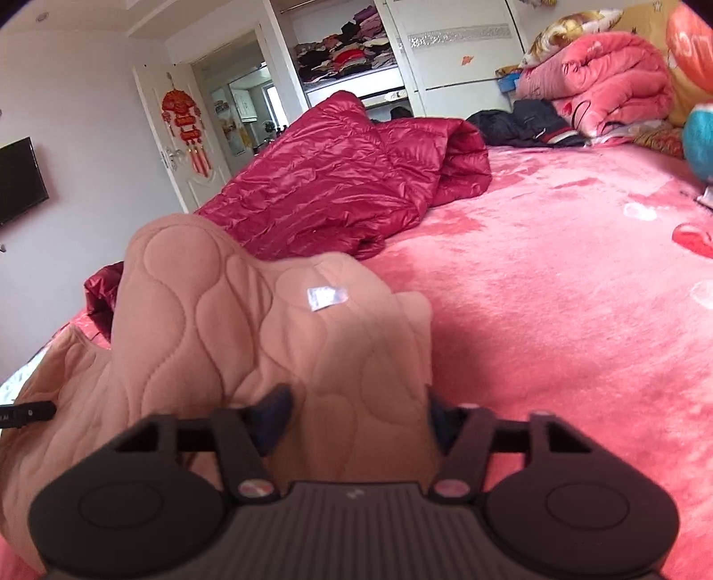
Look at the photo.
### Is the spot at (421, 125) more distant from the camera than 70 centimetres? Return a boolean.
false

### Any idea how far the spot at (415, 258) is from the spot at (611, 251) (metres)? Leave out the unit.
0.211

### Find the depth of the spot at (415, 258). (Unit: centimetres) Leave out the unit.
34.7

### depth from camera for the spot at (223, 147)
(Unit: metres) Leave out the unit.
2.871

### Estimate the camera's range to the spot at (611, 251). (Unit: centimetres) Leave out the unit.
25.4

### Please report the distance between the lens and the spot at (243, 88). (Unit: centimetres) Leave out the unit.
279.0

